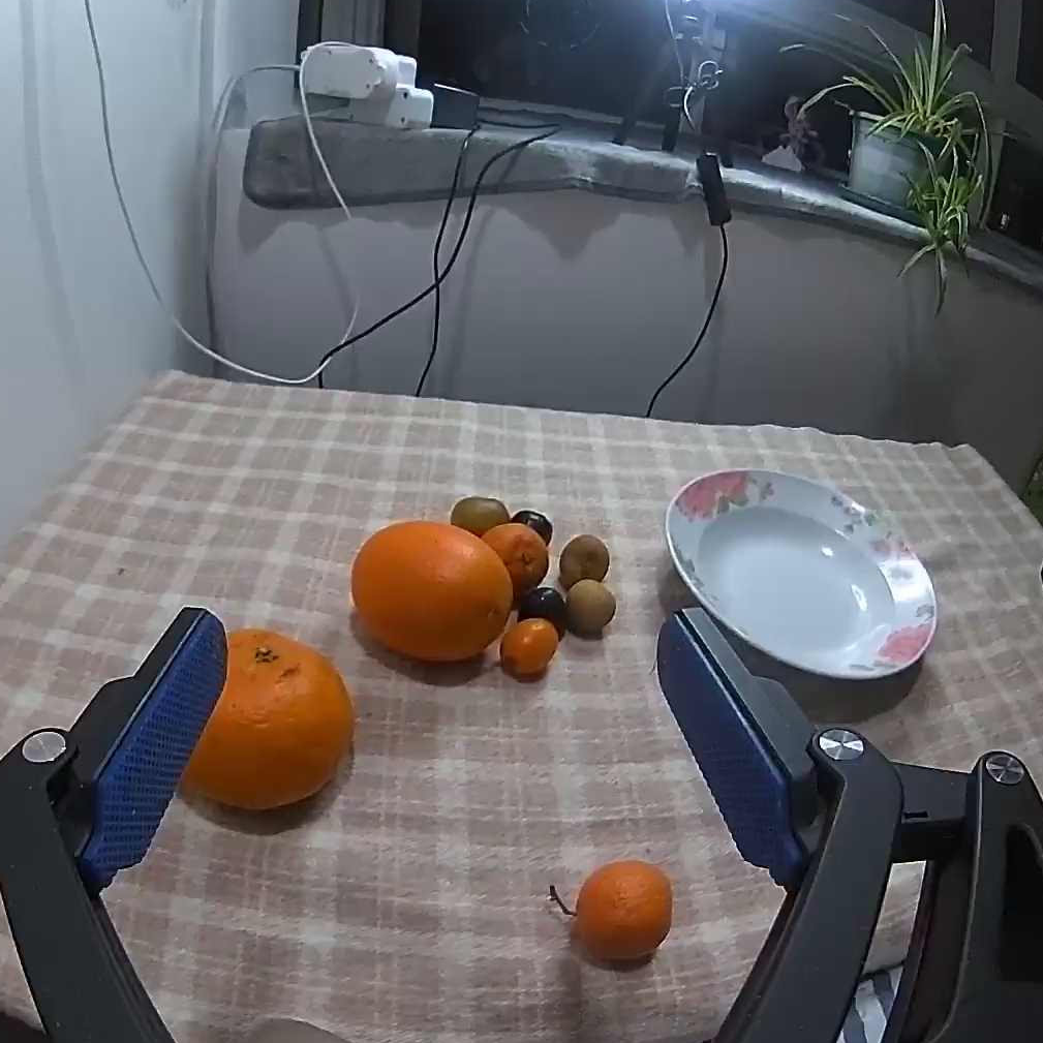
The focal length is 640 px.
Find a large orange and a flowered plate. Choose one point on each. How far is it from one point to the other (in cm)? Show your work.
Large orange: pixel (429, 589), depth ≈ 26.1 cm
Flowered plate: pixel (791, 561), depth ≈ 34.6 cm
Offset across the image ≈ 22.1 cm
Depth offset = 34.6 - 26.1 = 8.5 cm
Distance = √(offset across the image² + depth offset²) = √(22.1² + 8.5²) = 23.7 cm
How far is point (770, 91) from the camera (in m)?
1.07
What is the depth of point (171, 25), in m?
0.41
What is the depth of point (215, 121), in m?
0.53
